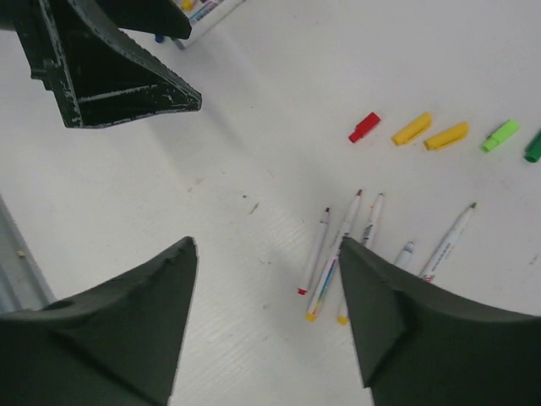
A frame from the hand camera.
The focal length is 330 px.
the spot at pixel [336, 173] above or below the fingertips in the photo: above
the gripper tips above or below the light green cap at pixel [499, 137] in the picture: below
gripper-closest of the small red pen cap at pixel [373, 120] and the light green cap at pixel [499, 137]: the small red pen cap
